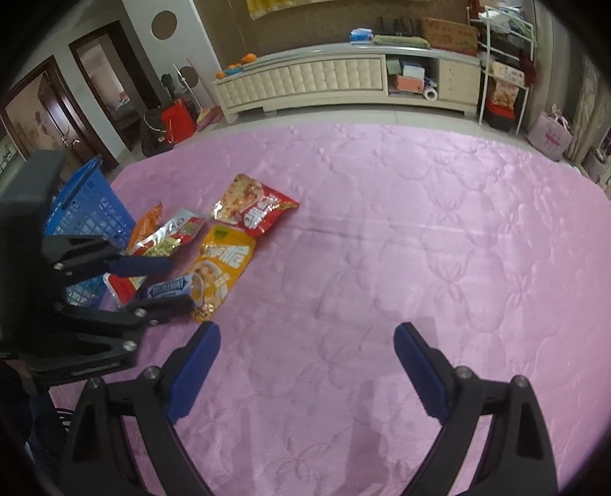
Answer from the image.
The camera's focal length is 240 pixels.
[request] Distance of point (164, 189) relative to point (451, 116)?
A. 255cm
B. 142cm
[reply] B
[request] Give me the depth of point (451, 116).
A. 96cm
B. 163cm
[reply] A
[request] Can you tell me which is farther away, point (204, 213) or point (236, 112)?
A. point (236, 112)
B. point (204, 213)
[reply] A
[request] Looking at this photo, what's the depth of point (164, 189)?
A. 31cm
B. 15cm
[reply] A
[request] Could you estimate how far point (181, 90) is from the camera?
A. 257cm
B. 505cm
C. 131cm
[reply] C
